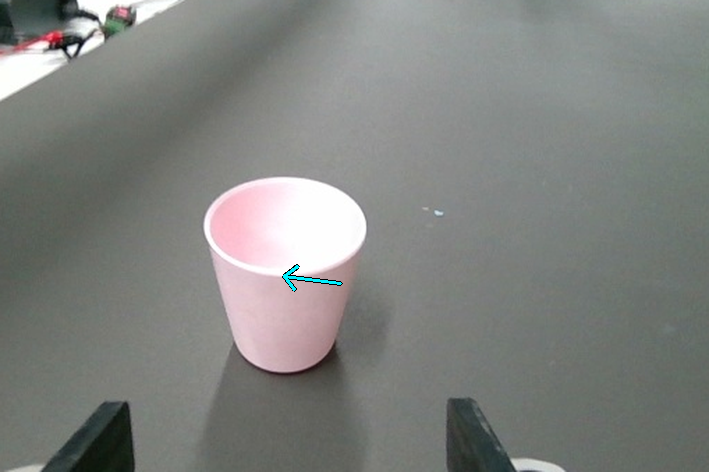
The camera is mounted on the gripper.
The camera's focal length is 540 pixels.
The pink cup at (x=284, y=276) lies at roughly 9 inches from the camera.
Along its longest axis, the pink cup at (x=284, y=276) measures 4 inches.
